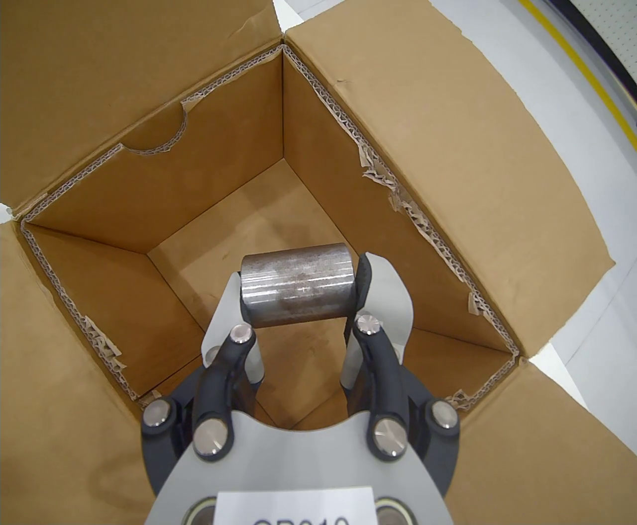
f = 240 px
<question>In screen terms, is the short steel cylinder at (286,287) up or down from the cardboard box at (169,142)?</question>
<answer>down</answer>
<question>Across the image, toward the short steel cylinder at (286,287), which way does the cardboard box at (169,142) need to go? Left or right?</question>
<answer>right</answer>
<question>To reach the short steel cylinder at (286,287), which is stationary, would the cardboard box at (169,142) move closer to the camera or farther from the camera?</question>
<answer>closer</answer>
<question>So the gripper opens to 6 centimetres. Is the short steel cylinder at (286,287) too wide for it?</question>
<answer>no</answer>
